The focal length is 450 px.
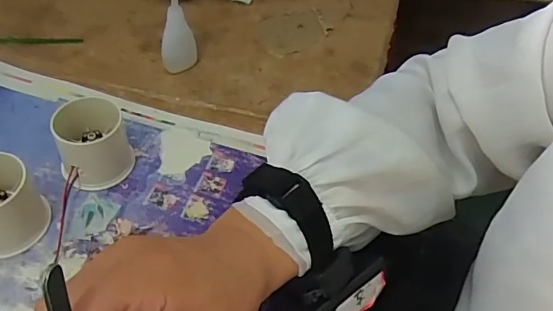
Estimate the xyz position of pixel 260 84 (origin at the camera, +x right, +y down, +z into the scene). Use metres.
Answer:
(-0.016, -0.069, 0.435)

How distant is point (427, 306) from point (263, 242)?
0.604ft

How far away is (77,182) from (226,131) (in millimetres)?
129

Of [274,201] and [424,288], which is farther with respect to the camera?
[424,288]

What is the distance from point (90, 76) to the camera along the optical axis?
42.1 centimetres

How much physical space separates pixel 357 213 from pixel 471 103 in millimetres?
102

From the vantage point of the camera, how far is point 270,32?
1.635 feet

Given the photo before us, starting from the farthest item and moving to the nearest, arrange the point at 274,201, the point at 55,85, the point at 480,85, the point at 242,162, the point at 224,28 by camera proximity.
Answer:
the point at 224,28 > the point at 55,85 > the point at 242,162 > the point at 480,85 > the point at 274,201

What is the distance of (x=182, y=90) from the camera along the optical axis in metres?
0.424

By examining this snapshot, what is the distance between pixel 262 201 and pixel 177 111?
0.174m

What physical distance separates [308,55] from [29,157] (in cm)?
28.0

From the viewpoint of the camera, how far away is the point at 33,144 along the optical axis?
358mm

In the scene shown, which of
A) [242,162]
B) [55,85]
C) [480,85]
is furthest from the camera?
[55,85]

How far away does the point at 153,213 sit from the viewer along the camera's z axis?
1.082ft

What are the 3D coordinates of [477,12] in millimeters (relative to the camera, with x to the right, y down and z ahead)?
(609, -439, 1429)

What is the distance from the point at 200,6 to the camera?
0.530m

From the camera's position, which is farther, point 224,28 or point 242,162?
point 224,28

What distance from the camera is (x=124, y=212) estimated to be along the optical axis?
328 mm

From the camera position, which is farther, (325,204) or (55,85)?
(55,85)

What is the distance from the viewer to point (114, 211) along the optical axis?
1.076 ft

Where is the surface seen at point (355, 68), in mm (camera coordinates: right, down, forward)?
(78, -87, 457)

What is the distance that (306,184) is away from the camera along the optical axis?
0.897ft

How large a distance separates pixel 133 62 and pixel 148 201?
0.578 feet
